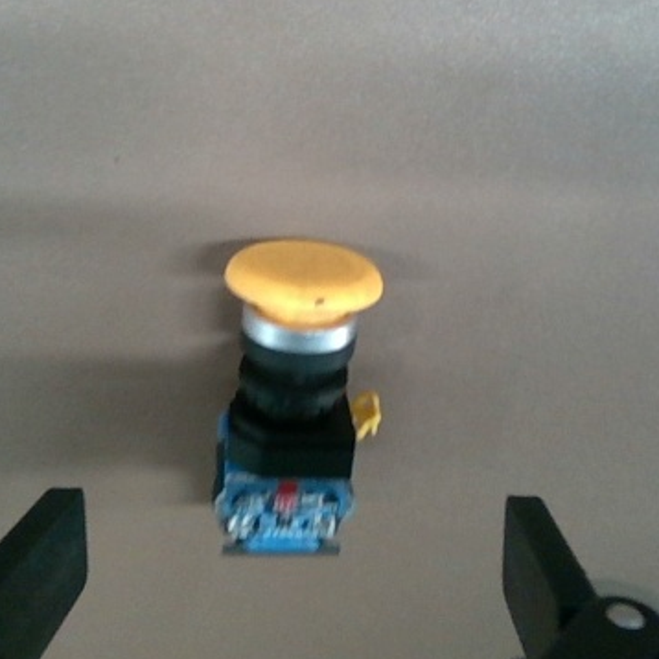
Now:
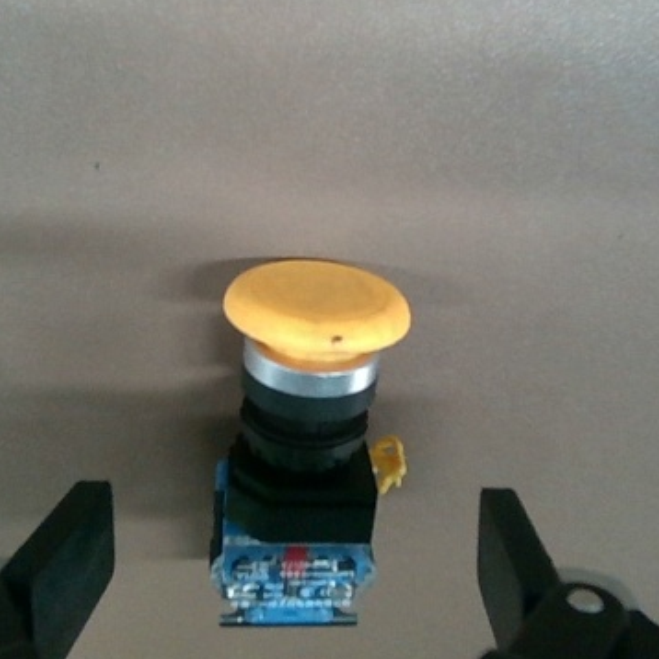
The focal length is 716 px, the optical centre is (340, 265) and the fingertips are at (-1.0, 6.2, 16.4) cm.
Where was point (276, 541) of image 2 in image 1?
[270, 477]
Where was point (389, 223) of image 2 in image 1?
[366, 209]
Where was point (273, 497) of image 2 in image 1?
[267, 440]
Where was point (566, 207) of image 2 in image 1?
[519, 195]
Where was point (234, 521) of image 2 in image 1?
[234, 462]
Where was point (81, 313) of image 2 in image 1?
[102, 287]
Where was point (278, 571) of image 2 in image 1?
[272, 504]
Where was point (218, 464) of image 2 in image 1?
[219, 418]
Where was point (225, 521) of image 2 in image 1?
[226, 463]
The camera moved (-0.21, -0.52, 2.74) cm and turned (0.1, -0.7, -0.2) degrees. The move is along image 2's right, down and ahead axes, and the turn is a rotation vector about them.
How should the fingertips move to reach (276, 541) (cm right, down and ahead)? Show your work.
Match in image 1: (270, 477)
Lens distortion: small
Corrected for the turn = (270, 477) rotated by (-0.1, 0.7, 0.2) degrees = (278, 478)
Disparity in y = 478 - 541 = -63 px
Pixels from centre = 478 - 265 = 213 px
Depth = (focal length * move down - pixels from centre * move ahead) / disparity = (716 * (-0.52) - 213 * 2.74) / (-63) = (-372.32 - 583.62) / (-63) = -955.94 / (-63) = 15.2 cm
Right of the camera = (x - centre x) * depth / focal length = (276 - 340) * 15.2 / 716 = -1.4 cm
Down from the camera = (y - centre y) * depth / focal length = (541 - 265) * 15.2 / 716 = 5.9 cm
From the fingertips = (right, down, depth) - fingertips = (-1.4, 5.9, 15.2) - (-1.0, 6.2, 16.4) = (-0.4, -0.3, -1.2) cm
Is that point where the fingertips would close? yes
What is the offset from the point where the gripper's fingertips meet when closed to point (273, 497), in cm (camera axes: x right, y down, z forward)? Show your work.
Match in image 1: (267, 440)
Lens distortion: small
Corrected for the turn = (267, 440) rotated by (-0.1, 0.7, 0.2) degrees = (275, 441)
Disparity in y = 441 - 497 = -56 px
Pixels from centre = 441 - 265 = 176 px
Depth = (focal length * move down - pixels from centre * move ahead) / disparity = (716 * (-0.52) - 176 * 2.74) / (-56) = (-372.32 - 482.24) / (-56) = -854.56 / (-56) = 15.3 cm
Right of the camera = (x - centre x) * depth / focal length = (273 - 340) * 15.3 / 716 = -1.4 cm
Down from the camera = (y - centre y) * depth / focal length = (497 - 265) * 15.3 / 716 = 5.0 cm
From the fingertips = (right, down, depth) - fingertips = (-1.4, 5.0, 15.3) - (-1.0, 6.2, 16.4) = (-0.4, -1.2, -1.1) cm
Is that point where the fingertips would close? maybe
